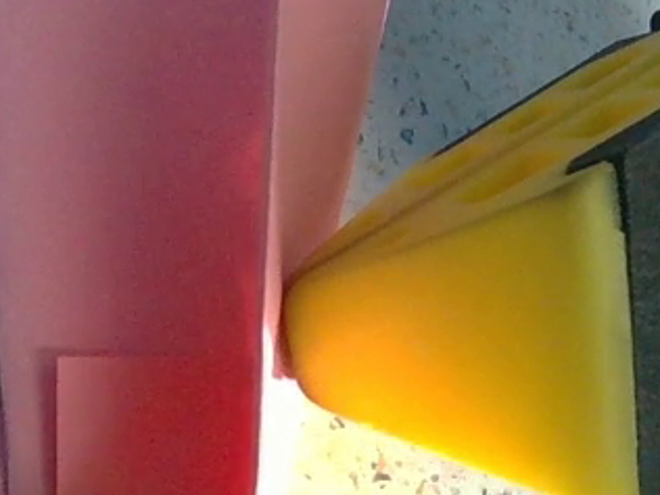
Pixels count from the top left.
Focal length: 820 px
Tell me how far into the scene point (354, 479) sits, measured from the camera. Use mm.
122 mm or so.

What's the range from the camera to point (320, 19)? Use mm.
136 mm, roughly.

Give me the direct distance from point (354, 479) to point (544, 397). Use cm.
About 4.9 cm apart.

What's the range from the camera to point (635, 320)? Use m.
Depth: 0.079 m.

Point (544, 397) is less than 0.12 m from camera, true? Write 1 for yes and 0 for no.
1

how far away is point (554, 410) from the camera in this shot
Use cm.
It's about 8.1 cm away.

